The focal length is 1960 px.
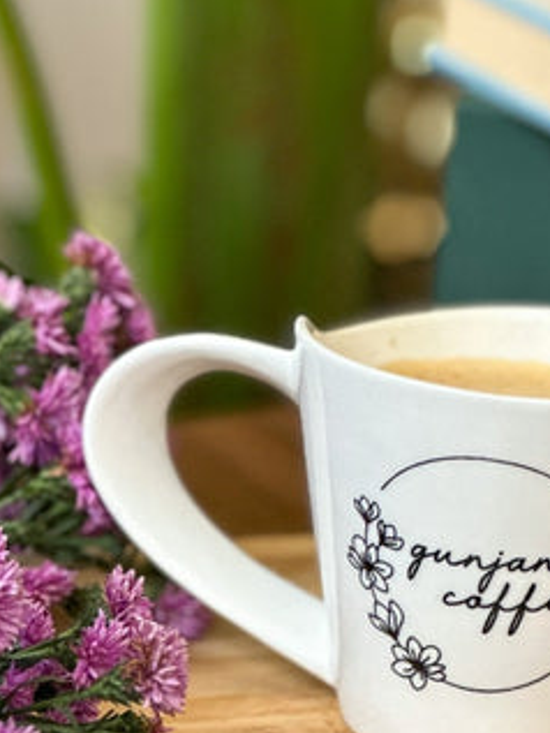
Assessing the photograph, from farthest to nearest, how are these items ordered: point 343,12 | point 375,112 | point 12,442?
point 375,112 → point 343,12 → point 12,442

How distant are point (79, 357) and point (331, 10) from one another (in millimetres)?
486

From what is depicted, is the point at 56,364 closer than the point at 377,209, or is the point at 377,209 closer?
the point at 56,364

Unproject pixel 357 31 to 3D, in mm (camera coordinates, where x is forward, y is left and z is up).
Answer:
(1028, -43, 177)

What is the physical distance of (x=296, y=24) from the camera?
102 centimetres

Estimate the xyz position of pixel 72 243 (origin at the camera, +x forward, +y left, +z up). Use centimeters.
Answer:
(59, 6, 4)

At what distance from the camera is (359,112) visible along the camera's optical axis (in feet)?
3.44

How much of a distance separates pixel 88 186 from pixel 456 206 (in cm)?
121

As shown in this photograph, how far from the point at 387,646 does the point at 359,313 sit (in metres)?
0.65

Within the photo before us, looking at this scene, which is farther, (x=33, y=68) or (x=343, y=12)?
(x=343, y=12)

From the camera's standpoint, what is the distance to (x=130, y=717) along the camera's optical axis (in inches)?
18.3

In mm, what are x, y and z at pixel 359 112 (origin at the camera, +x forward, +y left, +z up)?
(1049, -45, 137)

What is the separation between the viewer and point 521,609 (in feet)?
1.57

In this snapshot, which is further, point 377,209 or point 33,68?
point 377,209

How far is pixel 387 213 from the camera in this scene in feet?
4.21

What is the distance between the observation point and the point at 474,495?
1.54 ft

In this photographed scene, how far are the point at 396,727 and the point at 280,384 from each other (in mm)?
92

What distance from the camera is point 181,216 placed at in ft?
3.48

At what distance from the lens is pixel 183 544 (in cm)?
54

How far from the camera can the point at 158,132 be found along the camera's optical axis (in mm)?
1051

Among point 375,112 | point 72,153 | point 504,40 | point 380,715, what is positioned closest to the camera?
point 380,715

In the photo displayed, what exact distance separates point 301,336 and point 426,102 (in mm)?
906

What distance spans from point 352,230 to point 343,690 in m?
0.60
